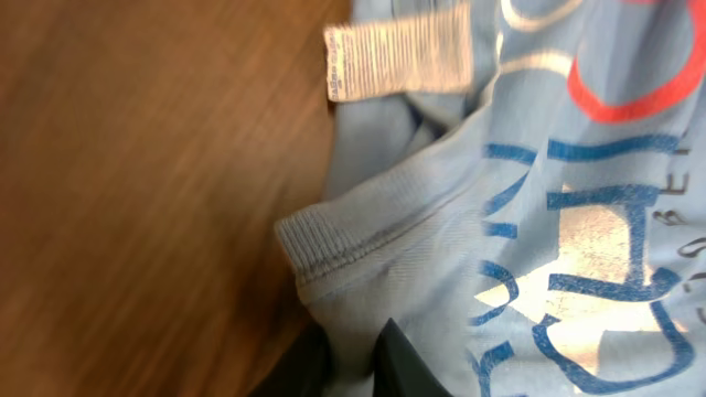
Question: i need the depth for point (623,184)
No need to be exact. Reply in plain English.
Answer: I'd estimate 5 inches.

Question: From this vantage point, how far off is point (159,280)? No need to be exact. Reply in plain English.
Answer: I'd estimate 5 inches.

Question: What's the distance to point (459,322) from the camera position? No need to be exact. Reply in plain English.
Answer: Close to 5 inches.

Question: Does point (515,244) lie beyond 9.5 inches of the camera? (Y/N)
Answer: N

